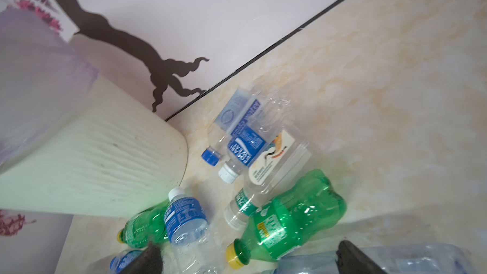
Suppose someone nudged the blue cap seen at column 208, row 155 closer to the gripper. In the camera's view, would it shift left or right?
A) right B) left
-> A)
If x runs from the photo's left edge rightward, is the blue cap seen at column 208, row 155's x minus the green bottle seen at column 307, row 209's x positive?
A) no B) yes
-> A)
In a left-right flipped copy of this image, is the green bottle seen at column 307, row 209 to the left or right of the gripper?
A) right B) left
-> B)
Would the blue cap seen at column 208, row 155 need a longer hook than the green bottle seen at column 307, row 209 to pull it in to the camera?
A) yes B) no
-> A)
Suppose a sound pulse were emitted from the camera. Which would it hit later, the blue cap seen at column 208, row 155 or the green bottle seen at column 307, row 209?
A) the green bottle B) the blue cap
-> B)
